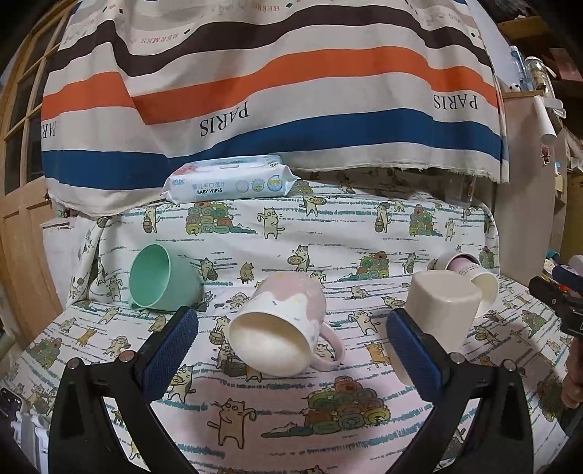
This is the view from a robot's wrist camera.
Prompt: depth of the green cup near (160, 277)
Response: 0.302 metres

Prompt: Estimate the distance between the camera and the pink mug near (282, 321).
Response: 0.182 metres

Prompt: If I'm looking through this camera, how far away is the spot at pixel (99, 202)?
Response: 0.268 metres

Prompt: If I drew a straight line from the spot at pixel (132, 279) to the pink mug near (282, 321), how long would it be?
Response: 0.246 metres

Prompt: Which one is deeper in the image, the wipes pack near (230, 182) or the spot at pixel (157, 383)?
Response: the wipes pack near (230, 182)

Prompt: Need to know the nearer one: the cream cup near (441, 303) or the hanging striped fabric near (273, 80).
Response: the cream cup

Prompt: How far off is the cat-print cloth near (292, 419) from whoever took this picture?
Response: 0.146 metres

